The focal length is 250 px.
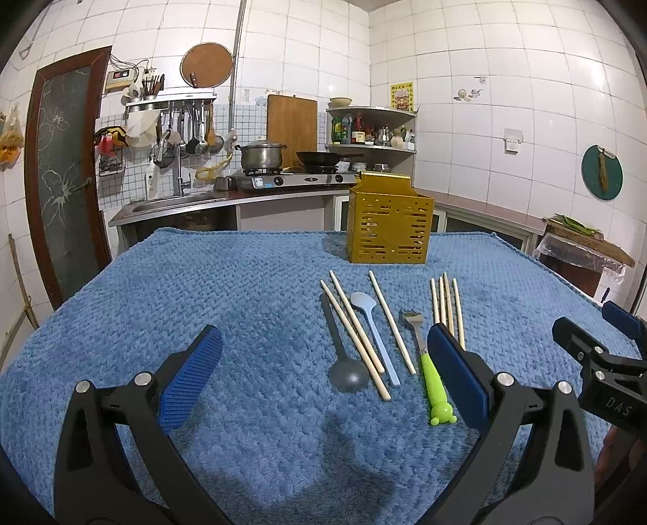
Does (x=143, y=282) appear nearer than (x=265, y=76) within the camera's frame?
Yes

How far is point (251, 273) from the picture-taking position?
399mm

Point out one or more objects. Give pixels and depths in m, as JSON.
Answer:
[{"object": "green handle", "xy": [428, 371], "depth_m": 0.202}]

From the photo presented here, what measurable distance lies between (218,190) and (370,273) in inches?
54.77

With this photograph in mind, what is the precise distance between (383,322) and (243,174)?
1.346m

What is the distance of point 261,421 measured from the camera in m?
0.162

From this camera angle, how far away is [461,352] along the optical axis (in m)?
0.079

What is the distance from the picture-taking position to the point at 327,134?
6.313 feet

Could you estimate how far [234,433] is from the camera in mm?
147

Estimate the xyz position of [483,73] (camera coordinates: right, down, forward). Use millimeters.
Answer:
(1166, -1339, 1151)

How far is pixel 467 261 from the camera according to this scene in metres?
0.484

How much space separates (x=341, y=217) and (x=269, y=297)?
1.244 metres

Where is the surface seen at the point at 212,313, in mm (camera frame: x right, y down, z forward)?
(-140, 71, 289)

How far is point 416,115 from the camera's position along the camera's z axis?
1727mm

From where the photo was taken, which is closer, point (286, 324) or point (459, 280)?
point (286, 324)

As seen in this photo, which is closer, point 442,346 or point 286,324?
point 442,346

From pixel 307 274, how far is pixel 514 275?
0.439 m

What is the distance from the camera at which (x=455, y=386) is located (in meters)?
0.075
